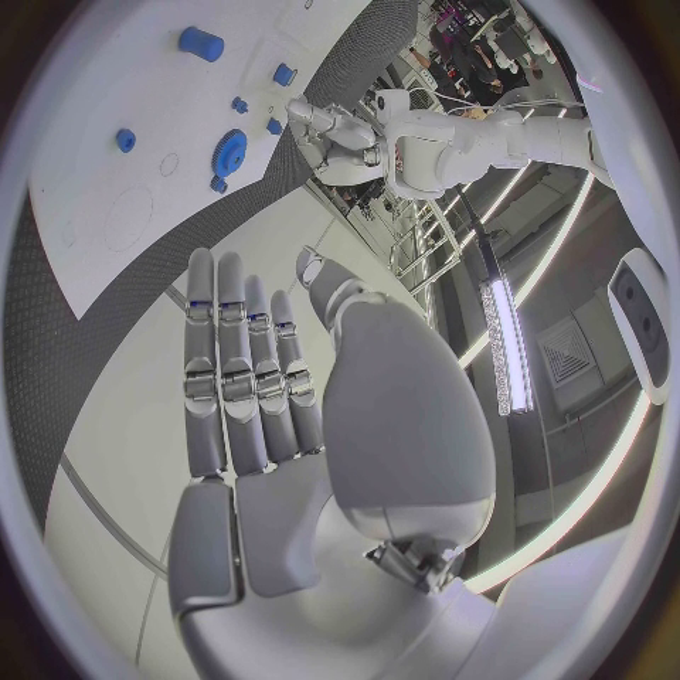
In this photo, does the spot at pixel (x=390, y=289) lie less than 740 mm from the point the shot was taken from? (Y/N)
N

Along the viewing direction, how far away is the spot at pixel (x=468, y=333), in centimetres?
The camera is 215.2 cm from the spot at pixel (x=468, y=333).

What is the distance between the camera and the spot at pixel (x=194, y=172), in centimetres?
I'd estimate 17.2 cm.

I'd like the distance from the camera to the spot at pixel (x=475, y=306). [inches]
84.4 in from the camera.

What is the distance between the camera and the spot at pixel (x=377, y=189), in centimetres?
Roughly 166.8 cm from the viewpoint.

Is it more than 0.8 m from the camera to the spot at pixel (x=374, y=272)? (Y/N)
Y

